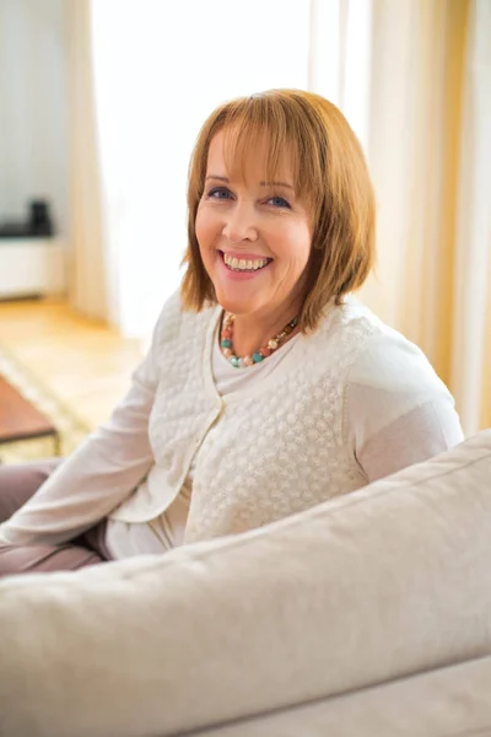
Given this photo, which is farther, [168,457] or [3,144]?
[3,144]

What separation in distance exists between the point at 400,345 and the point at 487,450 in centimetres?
35

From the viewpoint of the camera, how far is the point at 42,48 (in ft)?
18.8

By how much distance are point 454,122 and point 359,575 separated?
1989 mm

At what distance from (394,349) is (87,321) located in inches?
170

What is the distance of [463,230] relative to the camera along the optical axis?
225 centimetres

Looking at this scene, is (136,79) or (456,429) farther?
(136,79)

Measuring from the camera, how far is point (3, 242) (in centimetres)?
552

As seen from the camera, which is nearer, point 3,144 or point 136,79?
point 136,79

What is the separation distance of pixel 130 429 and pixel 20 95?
198 inches

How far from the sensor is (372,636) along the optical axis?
0.58 metres

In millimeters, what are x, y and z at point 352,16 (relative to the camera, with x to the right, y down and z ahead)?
(340, -1114, 2490)

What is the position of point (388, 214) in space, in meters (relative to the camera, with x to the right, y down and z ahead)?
(0.45, -0.49, 2.50)

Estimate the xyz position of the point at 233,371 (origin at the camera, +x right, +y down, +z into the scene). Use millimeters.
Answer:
(-18, 5, 1234)

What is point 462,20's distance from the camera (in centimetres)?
222

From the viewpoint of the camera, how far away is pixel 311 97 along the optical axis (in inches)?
43.4

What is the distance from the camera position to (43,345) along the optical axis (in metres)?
4.54

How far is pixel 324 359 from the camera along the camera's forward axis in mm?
1073

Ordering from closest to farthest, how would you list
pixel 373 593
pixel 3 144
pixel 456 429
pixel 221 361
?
pixel 373 593 < pixel 456 429 < pixel 221 361 < pixel 3 144

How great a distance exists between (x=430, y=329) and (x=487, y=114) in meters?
0.67

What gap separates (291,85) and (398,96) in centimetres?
69

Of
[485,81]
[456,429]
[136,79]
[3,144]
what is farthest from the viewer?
[3,144]

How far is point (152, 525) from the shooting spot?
1.33m
